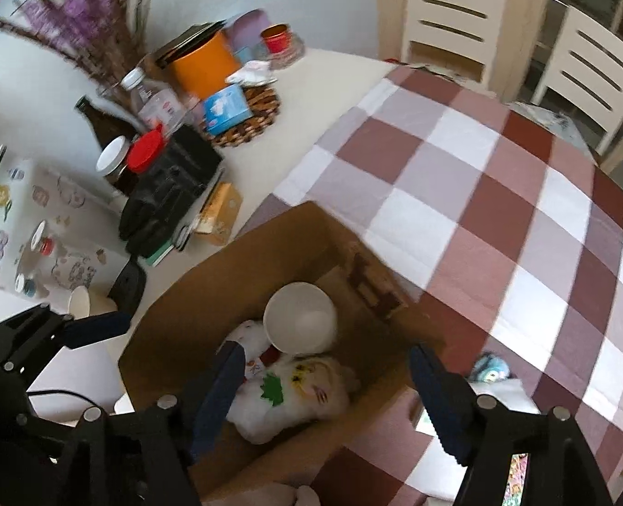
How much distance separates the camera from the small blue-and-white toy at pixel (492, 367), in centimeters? 25.0 cm
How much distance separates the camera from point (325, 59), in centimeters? 49.5 cm
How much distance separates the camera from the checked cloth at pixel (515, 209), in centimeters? 29.7 cm
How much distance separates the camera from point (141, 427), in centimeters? 6.2 cm
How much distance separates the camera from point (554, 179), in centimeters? 28.6 cm
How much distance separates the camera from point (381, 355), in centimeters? 28.6 cm
